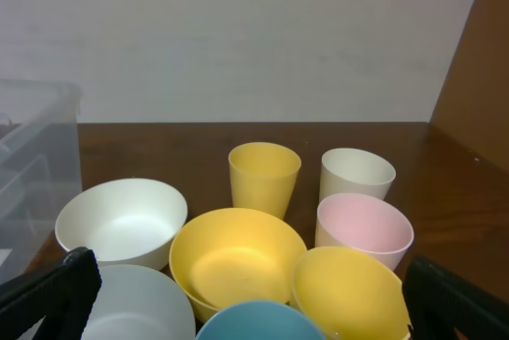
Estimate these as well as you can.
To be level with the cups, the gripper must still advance 8 in.
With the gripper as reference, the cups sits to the right.
